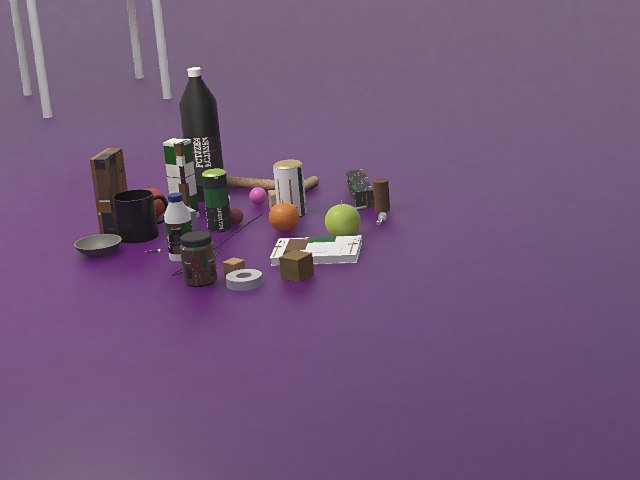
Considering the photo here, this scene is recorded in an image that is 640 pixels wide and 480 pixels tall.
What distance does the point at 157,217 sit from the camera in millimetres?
3289

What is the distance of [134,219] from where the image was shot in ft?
10.173

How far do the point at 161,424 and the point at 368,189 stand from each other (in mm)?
1122

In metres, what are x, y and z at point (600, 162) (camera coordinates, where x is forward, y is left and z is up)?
(3.420, -0.673, 0.186)

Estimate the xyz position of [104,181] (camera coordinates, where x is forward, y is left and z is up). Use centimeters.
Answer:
(314.3, 47.5, 12.9)

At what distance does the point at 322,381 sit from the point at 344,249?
60.9 centimetres

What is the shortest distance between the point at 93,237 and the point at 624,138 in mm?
1382

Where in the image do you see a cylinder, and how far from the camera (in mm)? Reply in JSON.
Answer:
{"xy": [381, 195], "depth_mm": 3173}

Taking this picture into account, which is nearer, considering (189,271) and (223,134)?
(189,271)

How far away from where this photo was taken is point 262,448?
83.93 inches

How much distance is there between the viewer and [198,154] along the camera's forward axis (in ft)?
10.960

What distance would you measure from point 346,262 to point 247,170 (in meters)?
0.793

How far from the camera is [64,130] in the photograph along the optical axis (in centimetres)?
418.9

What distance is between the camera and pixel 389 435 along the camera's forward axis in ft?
7.015

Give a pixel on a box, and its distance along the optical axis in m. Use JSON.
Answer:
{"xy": [108, 185], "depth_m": 3.147}

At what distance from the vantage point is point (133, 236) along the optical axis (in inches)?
122.57

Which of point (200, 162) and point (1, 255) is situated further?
point (200, 162)

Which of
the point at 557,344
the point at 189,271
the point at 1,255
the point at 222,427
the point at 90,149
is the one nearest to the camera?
the point at 222,427

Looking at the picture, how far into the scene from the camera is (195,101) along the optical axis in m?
3.305
